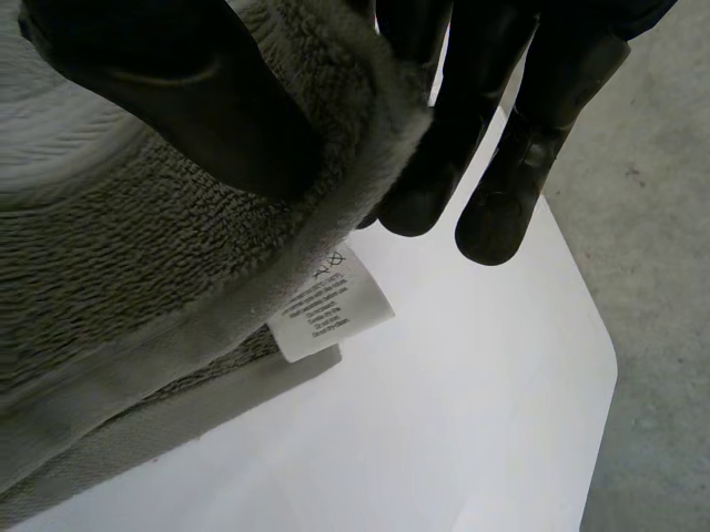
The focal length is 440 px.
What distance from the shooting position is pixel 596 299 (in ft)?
2.000

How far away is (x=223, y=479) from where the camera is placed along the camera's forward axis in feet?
0.560

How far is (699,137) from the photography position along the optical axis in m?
0.489

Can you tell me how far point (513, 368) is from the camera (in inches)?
14.59

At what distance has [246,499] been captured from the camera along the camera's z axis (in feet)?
0.573

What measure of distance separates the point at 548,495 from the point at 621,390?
0.361m

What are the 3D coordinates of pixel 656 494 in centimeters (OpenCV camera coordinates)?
(45.2, 34.5, 64.2)

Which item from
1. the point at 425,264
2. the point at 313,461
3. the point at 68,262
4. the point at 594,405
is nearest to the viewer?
the point at 68,262

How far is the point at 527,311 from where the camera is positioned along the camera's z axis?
1.404 feet

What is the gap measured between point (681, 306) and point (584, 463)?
0.275m

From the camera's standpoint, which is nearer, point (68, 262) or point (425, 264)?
point (68, 262)

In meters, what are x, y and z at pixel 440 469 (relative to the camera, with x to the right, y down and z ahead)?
(0.055, 0.126, 0.265)

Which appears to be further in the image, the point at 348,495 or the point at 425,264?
the point at 425,264

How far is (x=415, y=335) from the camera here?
0.948 ft

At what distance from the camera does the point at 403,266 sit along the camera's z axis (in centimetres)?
30.4

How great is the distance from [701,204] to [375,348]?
1.583ft

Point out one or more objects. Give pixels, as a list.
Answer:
- white label (331, 302)
